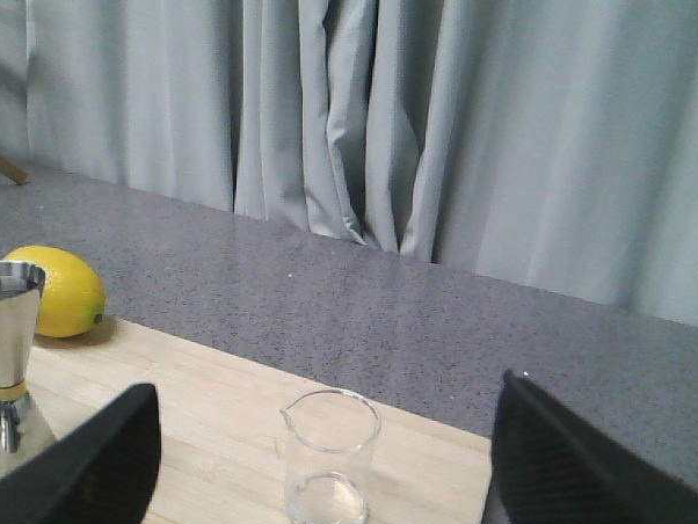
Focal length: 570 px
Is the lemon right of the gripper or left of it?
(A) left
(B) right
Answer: (A)
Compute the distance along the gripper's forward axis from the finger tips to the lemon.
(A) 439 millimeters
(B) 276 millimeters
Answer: (B)
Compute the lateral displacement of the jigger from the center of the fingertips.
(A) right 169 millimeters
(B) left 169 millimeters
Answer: (B)
